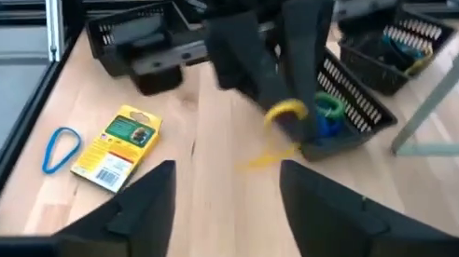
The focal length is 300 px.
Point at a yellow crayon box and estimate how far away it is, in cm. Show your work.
Pixel: (109, 159)
Edges: (92, 181), (147, 112)
Size in pixels = sqrt((147 - 92)^2 + (181 - 112)^2) = 88 px
Real size: about 11.3 cm
Distance = focal length * real size / size in pixels = 300 * 11.3 / 88 = 38.5 cm
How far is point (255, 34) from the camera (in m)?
0.167
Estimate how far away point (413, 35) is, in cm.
48.7
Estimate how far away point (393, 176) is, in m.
0.357
